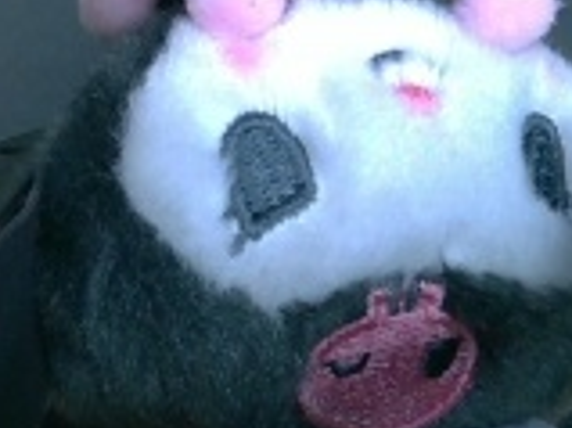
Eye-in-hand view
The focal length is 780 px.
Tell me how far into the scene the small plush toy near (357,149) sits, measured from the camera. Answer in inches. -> about 2.5 inches
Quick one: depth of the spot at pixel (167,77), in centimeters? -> about 6.5 centimeters
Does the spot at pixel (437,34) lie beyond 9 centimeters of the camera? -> no
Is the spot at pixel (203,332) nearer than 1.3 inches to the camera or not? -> no
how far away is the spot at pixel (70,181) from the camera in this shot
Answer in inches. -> about 2.7 inches
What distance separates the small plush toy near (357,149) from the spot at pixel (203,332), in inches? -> about 0.8 inches
